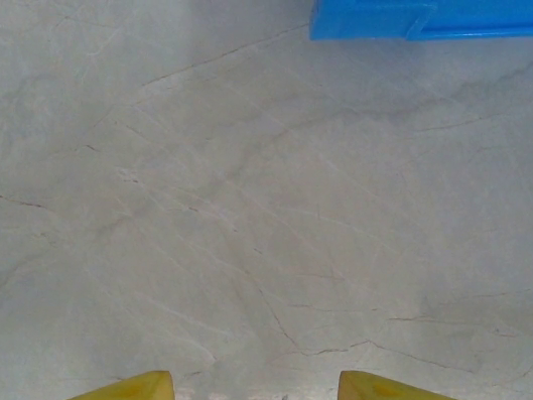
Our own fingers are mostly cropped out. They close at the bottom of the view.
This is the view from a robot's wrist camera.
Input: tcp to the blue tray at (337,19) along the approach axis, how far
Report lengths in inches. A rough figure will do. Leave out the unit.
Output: 4
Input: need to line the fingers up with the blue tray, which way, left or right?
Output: right
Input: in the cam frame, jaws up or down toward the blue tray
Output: up
